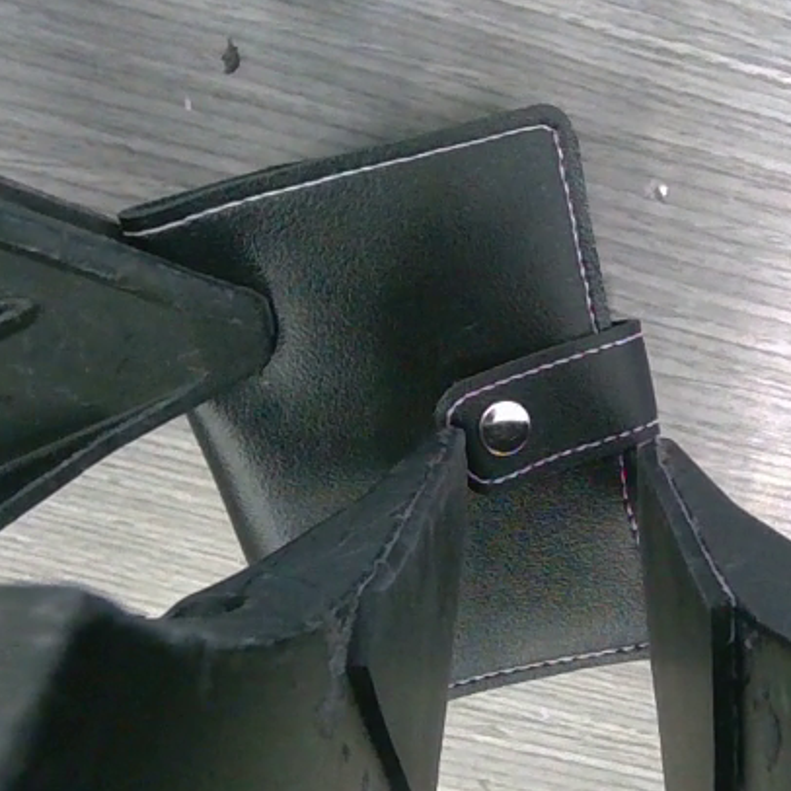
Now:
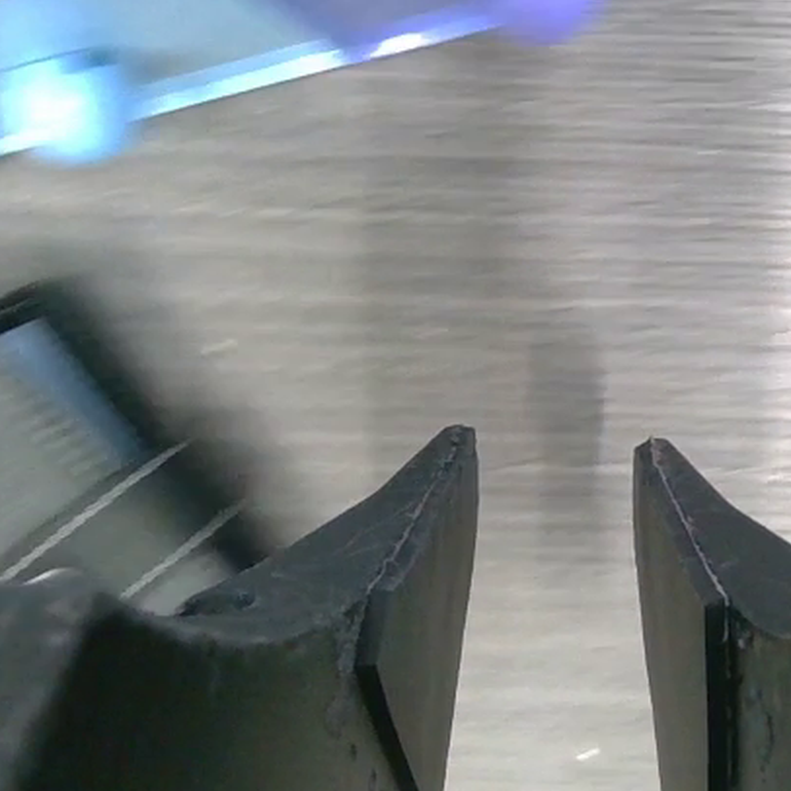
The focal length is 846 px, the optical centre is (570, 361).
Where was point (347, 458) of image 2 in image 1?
[755, 331]
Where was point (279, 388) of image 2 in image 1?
[709, 246]
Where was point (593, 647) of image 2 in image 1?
out of view
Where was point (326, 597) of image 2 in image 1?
on the gripper
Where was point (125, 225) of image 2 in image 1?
[608, 46]
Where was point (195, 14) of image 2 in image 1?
out of view
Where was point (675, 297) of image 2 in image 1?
out of view
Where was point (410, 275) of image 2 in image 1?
out of view
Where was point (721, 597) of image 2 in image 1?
on the gripper
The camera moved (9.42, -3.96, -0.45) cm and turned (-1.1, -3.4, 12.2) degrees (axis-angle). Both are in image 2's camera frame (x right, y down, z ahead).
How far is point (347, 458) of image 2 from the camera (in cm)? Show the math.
In image 1: (755, 331)
Lens distortion: small
Without the rotation = (755, 331) rotated by (1.1, 3.4, -12.2) degrees = (796, 270)
Disparity in x = 796 − 347 = 449 px
Pixels from centre = 796 − 570 = 226 px
Depth = (focal length × move right − pixels from centre × move ahead) / disparity = (846 × 9.42 − 226 × (-0.45)) / 449 = (7969.32 − (-101.7)) / 449 = 8071.02 / 449 = 18.0 cm
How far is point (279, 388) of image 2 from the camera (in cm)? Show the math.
In image 1: (709, 246)
Lens distortion: small
Without the rotation = (709, 246) rotated by (1.1, 3.4, -12.2) degrees = (732, 196)
Disparity in x = 732 − 279 = 453 px
Pixels from centre = 732 − 570 = 162 px
Depth = (focal length × move right − pixels from centre × move ahead) / disparity = (846 × 9.42 − 162 × (-0.45)) / 453 = (7969.32 − (-72.9)) / 453 = 8042.22 / 453 = 17.8 cm
